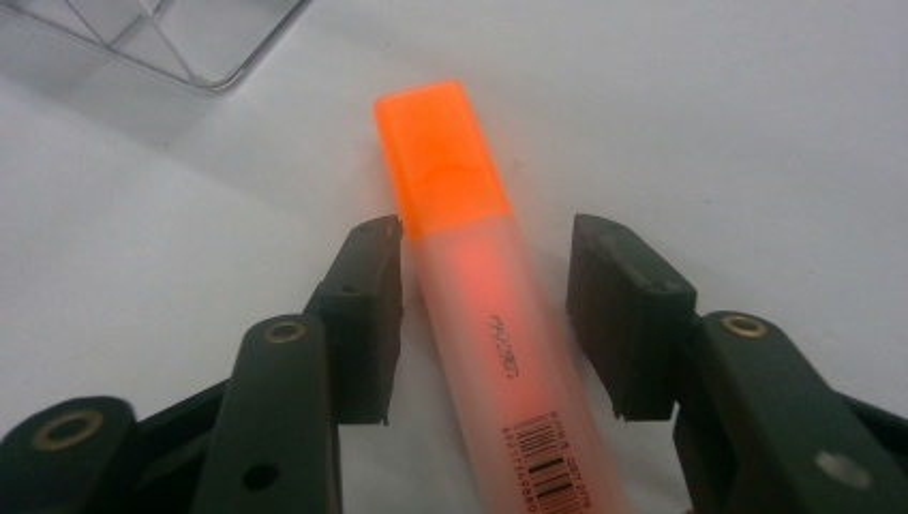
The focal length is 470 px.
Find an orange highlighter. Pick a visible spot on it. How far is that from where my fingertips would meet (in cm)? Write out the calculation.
Where the fingertips would meet: pixel (490, 284), depth ≈ 11.2 cm
Orange highlighter: pixel (482, 311), depth ≈ 9.3 cm
Forward = object depth - fingertip depth = 9.3 - 11.2 = -1.9 cm
Right of the fingertips ≈ -0.3 cm
Down from the fingertips ≈ 0.4 cm
Total distance = √(forward² + right² + down²) = √((-1.9)² + (-0.3)² + 0.4²) = 2.0 cm
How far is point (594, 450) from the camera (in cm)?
8.3
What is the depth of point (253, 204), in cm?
12.2
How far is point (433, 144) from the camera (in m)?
0.108
